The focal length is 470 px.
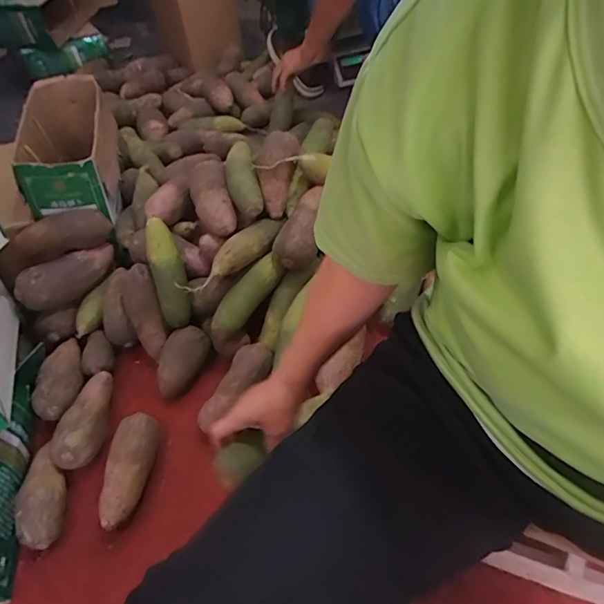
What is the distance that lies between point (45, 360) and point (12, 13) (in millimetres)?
1247

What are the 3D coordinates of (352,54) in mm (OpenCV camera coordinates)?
(159, -784, 1496)

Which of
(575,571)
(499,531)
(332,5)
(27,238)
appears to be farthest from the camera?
(332,5)

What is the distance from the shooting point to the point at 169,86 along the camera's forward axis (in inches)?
60.73

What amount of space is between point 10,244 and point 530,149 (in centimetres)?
84.1

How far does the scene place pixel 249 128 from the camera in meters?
1.388

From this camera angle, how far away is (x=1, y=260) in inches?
31.32

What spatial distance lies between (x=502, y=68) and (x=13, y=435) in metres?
0.788

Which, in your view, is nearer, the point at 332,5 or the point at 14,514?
the point at 14,514

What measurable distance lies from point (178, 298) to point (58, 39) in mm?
1281

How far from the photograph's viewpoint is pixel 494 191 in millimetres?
232

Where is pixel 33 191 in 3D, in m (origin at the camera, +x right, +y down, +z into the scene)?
(-0.492, -0.202, 0.866)

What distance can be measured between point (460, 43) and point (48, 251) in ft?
2.773

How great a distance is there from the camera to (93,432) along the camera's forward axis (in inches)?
28.50

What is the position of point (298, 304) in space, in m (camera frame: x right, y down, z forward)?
(-0.005, 0.004, 0.808)

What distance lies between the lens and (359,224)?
0.346m

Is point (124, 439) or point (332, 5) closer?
point (124, 439)

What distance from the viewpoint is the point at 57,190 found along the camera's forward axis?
886mm

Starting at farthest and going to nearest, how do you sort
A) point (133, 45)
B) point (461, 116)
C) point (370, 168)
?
point (133, 45) → point (370, 168) → point (461, 116)

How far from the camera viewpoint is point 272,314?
83.5 cm

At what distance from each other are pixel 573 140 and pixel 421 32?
0.301 ft

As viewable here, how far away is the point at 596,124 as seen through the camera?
185 millimetres

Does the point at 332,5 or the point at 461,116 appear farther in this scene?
the point at 332,5
